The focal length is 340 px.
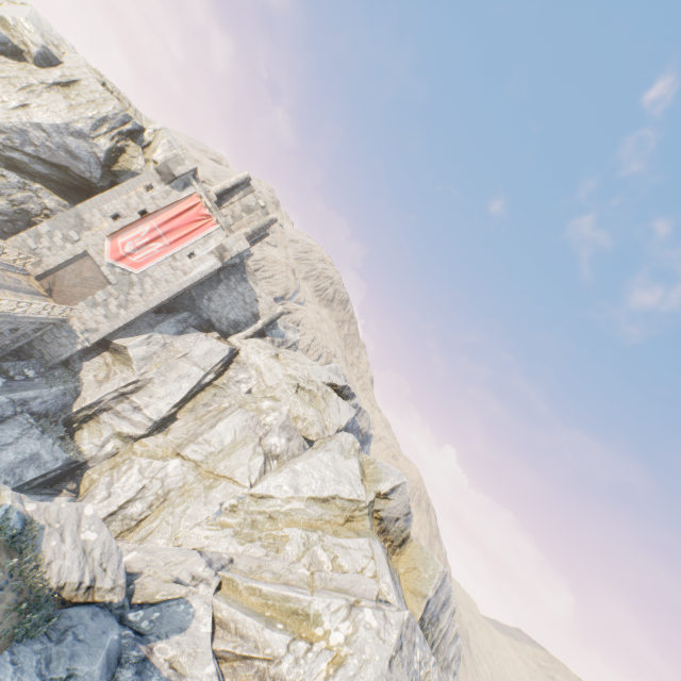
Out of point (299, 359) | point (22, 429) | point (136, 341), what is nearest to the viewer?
point (22, 429)

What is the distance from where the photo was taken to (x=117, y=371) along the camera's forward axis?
86.6ft

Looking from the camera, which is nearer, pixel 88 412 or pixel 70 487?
pixel 70 487

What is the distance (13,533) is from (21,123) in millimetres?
28361

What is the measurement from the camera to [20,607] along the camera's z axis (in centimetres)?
895

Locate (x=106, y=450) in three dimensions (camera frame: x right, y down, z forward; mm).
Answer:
(-15980, 7535, 23297)

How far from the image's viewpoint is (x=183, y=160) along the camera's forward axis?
27.8 meters

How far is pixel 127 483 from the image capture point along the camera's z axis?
20172 mm

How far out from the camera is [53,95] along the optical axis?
26.1 m

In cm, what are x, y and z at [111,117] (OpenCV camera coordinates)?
(-1849, -1797, 2745)

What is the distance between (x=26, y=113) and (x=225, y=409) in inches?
1013

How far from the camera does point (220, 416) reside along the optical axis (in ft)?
84.5

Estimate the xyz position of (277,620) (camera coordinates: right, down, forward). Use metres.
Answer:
(-2.42, 10.71, 13.01)

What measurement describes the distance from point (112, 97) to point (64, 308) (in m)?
18.7

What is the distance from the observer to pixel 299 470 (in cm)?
2219

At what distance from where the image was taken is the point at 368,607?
14344mm

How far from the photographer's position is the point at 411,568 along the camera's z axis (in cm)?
2334

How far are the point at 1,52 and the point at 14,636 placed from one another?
3927 centimetres

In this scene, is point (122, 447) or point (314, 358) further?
point (314, 358)

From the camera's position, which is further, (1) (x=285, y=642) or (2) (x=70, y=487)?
(2) (x=70, y=487)

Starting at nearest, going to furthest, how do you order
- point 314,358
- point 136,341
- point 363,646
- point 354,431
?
point 363,646 < point 136,341 < point 354,431 < point 314,358

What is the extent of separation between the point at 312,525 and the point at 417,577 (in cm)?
875

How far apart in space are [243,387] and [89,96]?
2650 cm
